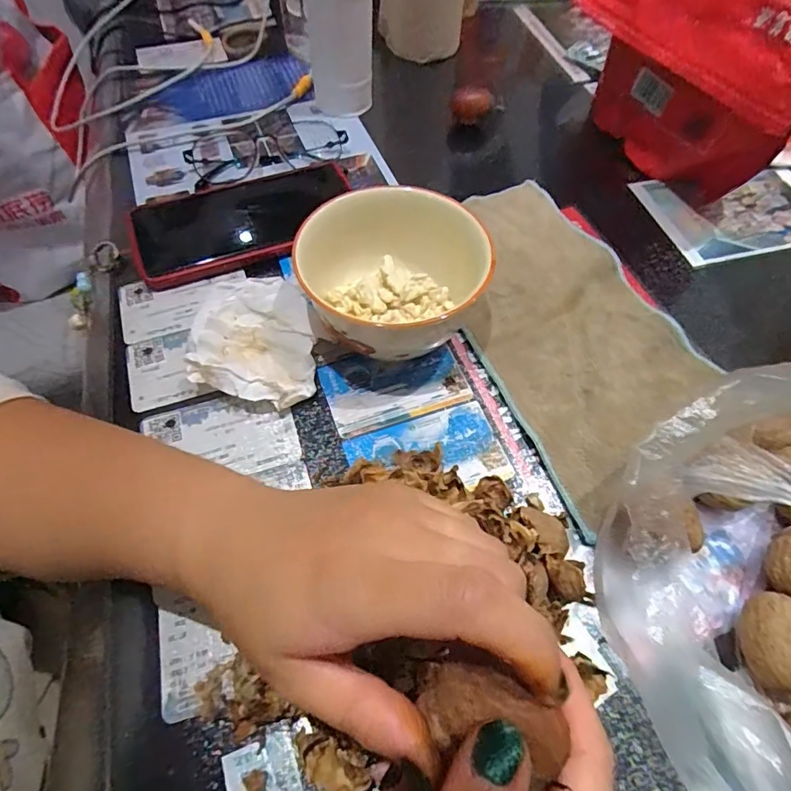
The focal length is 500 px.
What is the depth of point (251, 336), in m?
0.31
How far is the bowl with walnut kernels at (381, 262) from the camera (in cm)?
32.0
